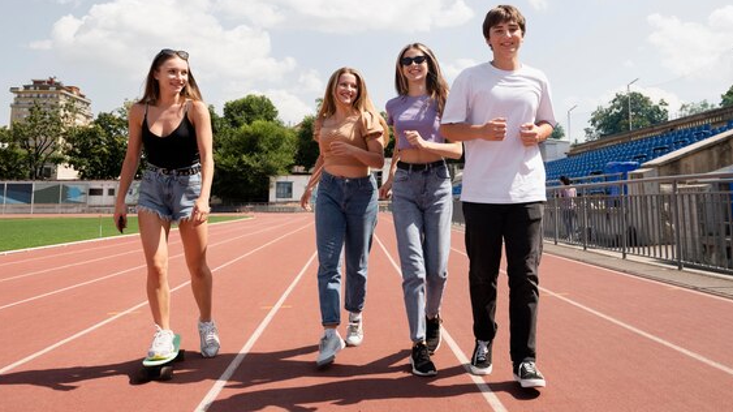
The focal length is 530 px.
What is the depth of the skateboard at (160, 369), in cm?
305.5
